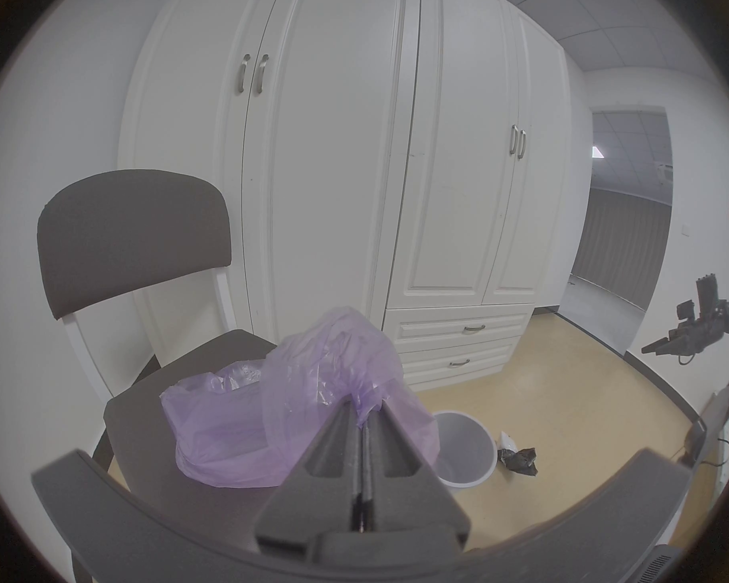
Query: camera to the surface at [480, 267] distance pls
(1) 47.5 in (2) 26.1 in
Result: (2) 26.1 in
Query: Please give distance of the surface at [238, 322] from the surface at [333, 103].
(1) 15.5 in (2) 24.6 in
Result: (2) 24.6 in
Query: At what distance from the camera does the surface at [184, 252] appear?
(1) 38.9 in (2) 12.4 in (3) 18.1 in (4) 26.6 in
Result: (2) 12.4 in
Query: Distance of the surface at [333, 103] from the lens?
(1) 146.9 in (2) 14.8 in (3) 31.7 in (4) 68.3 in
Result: (2) 14.8 in
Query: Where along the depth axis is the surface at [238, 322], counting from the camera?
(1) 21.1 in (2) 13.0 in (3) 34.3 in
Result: (1) 21.1 in
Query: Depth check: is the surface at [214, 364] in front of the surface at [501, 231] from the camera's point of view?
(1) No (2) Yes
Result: (2) Yes
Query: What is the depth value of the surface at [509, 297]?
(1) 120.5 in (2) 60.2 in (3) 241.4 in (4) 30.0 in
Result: (4) 30.0 in
